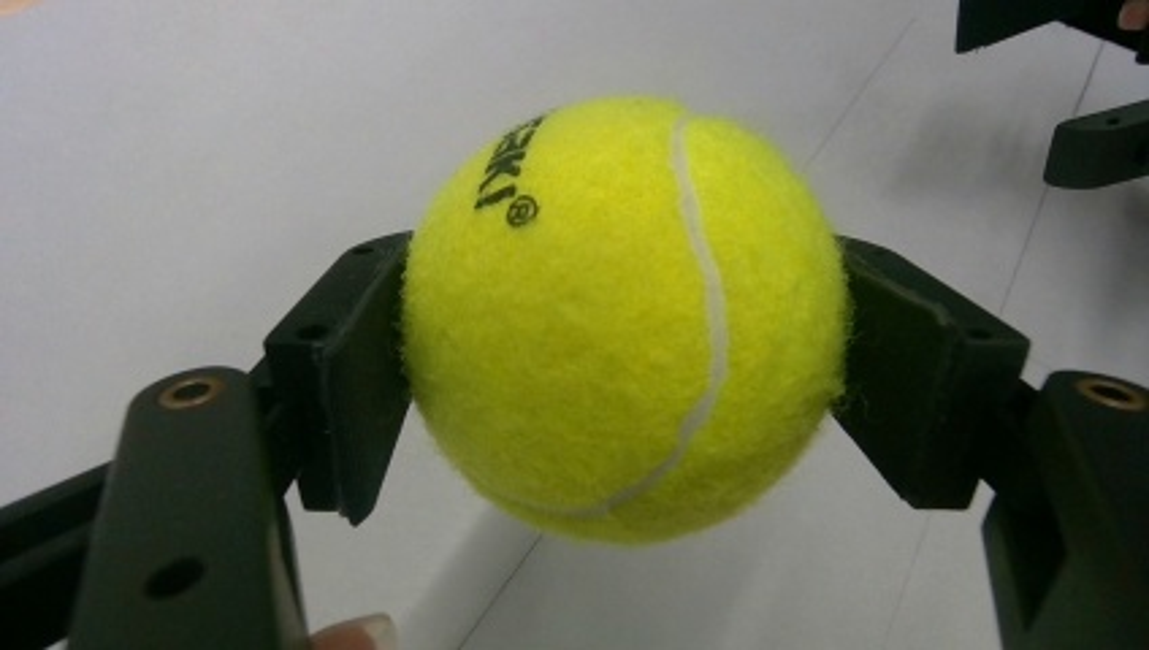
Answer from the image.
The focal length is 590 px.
Operator: Looking at the picture, what's the actual width of the tennis ball? Use mm.
Robot: 66 millimetres
